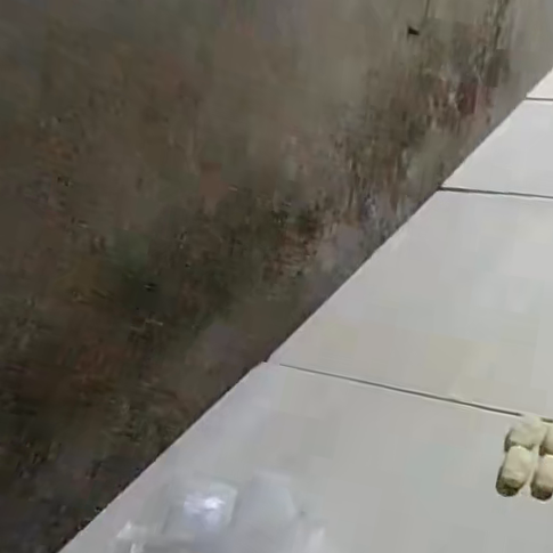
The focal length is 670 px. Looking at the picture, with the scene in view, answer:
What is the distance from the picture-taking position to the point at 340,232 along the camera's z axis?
153.0 cm

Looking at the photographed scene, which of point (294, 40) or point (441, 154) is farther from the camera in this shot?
point (441, 154)

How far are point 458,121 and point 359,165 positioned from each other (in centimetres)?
60.9

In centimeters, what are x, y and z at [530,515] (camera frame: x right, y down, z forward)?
(19.3, 18.3, 48.6)

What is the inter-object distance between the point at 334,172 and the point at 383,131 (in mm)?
235

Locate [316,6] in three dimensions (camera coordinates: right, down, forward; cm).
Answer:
(9.2, -58.0, 146.6)

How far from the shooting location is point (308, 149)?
1479 mm

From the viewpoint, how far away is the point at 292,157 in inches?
56.61

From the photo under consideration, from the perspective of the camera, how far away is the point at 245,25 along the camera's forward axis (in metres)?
1.325

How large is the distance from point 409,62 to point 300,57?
0.387 meters

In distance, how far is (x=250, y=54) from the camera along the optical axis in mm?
1349

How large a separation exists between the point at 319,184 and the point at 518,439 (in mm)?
1020

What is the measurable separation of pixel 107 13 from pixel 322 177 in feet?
1.929

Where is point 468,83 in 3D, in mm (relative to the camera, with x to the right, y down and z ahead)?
(607, -609, 2065)

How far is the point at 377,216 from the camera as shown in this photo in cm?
167.6

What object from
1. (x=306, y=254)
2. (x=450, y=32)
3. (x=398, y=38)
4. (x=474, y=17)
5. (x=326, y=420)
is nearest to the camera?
(x=326, y=420)

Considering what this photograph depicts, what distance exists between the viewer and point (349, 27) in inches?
61.00

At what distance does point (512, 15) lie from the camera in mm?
2392

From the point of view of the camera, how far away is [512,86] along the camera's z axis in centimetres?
253.6

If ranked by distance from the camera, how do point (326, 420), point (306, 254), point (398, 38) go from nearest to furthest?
point (326, 420) → point (306, 254) → point (398, 38)

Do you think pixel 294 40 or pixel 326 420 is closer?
pixel 326 420

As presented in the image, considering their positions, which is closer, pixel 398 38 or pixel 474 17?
pixel 398 38

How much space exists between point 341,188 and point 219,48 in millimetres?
422
